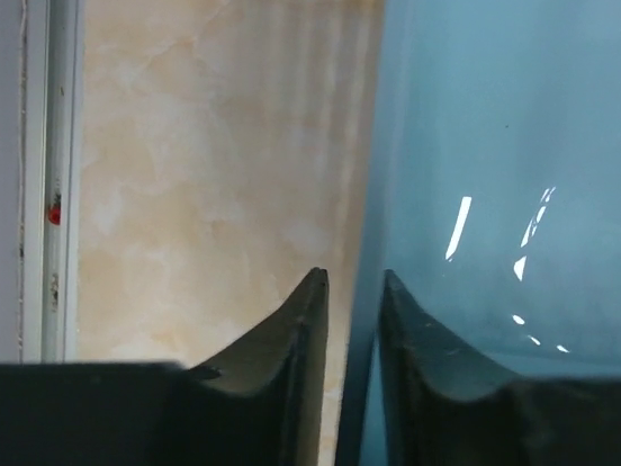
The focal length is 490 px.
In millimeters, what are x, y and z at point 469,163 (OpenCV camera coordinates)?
(55, -24, 163)

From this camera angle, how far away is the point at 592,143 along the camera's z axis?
15.6 cm

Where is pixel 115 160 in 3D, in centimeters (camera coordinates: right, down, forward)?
(-7.2, -2.7, 18.5)

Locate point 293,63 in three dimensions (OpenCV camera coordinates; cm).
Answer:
(-0.6, -5.9, 16.9)

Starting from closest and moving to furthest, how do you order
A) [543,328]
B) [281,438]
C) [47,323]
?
1. [281,438]
2. [543,328]
3. [47,323]

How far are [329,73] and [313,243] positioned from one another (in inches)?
2.45

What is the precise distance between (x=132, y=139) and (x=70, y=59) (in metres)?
0.036

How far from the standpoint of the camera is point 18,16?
17.8 centimetres

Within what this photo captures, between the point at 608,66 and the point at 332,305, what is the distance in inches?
5.06

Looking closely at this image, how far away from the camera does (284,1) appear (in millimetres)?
164

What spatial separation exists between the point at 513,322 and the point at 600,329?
0.032m

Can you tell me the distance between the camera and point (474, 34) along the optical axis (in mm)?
154

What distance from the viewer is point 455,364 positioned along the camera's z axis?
7.7cm

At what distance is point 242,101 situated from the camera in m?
0.174

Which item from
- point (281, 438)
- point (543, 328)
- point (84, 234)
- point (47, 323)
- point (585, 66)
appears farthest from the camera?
point (47, 323)

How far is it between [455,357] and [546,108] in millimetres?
112

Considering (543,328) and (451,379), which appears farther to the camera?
(543,328)

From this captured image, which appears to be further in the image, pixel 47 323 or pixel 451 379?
pixel 47 323

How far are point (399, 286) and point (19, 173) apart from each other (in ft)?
0.512

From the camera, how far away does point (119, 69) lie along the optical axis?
0.577 feet

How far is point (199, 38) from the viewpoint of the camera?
17.0 cm

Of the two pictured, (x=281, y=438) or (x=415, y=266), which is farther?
(x=415, y=266)

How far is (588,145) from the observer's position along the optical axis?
0.156 meters
